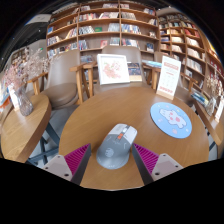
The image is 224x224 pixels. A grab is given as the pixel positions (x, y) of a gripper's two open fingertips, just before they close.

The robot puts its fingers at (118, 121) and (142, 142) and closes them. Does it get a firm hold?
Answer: No

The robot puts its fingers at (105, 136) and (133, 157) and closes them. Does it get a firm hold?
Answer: Yes

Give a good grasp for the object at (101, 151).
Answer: [[103, 137], [133, 157]]

